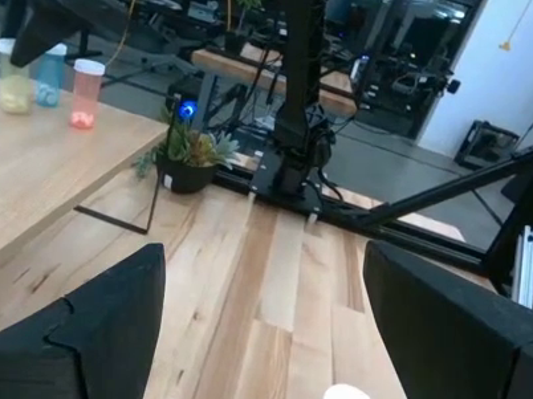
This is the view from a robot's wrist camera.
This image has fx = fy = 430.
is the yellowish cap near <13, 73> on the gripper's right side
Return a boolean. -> False
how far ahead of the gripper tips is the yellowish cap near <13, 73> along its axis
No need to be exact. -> Roughly 12 in ahead of the tips.
